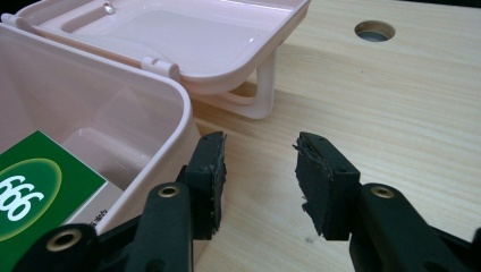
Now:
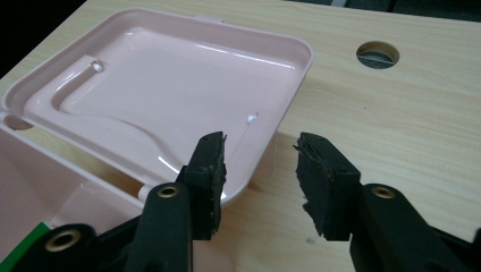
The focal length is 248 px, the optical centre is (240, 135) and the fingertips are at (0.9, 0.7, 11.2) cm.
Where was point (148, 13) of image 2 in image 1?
out of view
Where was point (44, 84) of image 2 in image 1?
[58, 13]
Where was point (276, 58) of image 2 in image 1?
[274, 4]
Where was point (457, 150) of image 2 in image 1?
[451, 107]
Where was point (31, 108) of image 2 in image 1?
[44, 26]
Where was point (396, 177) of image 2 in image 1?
[392, 128]
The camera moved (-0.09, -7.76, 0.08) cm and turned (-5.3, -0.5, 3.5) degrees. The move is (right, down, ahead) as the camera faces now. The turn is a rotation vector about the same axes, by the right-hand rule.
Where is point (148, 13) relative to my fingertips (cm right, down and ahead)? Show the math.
Match in image 1: out of view, so can't triangulate
Depth by eye ≈ 25.4 cm
Right of the camera ≈ -9.5 cm
Down from the camera ≈ -12.7 cm
Offset = (right, down, depth) − fingertips = (-9.5, -12.7, 25.4) − (0.9, 0.7, 11.2) = (-10.4, -13.4, 14.2) cm
Between the fingers? no
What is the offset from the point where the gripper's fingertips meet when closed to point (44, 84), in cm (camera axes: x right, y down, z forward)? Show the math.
Match in image 1: (58, 13)
Lens distortion: small
Without the rotation = (58, 13) rotated by (5.3, 0.5, -3.5) degrees = (44, -4)
Disparity in y = -4 − 84 = -88 px
Pixels from centre = -4 − 135 = -139 px
Depth = (focal length × move down − pixels from centre × move ahead) ÷ disparity = (248 × (-7.76) − (-139) × 0.08) ÷ (-88) = (-1924.48 − (-11.12)) ÷ (-88) = -1913.36 ÷ (-88) = 21.7 cm
Right of the camera ≈ -17.3 cm
Down from the camera ≈ -4.6 cm
Offset = (right, down, depth) − fingertips = (-17.3, -4.6, 21.7) − (0.9, 0.7, 11.2) = (-18.2, -5.3, 10.5) cm
Between the fingers? no
